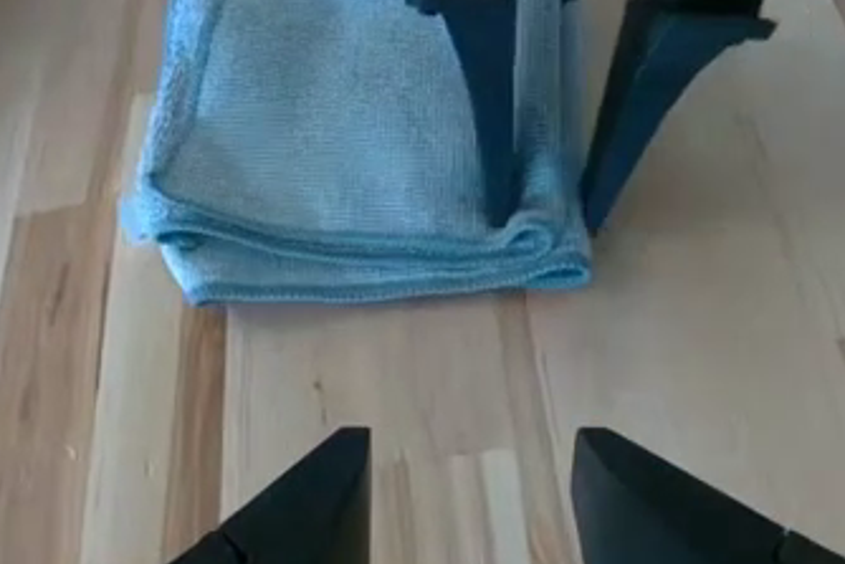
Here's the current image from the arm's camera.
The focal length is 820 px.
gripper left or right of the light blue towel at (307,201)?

right

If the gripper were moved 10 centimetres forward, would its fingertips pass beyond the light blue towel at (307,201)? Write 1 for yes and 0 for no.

0

